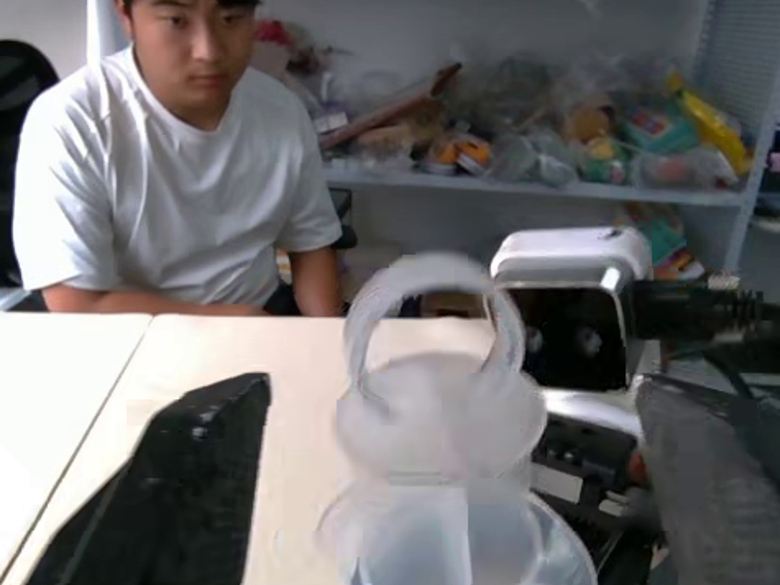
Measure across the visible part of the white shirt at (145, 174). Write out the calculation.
Physical size ≈ 47.0 cm
Edges: (19, 164), (328, 190)
Size in pixels = √((328 − 19)² + (190 − 164)²) = 310 px
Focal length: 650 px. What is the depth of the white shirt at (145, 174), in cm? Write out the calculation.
Depth = focal length × physical size / size in pixels = 650 × 47.0 / 310 = 98.5 cm
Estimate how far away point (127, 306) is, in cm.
90.8
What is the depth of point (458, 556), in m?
0.117
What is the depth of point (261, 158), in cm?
100.9
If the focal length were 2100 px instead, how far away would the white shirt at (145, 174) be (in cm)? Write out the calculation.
Depth = focal length × physical size / size in pixels = 2100 × 47.0 / 310 = 318.4 cm
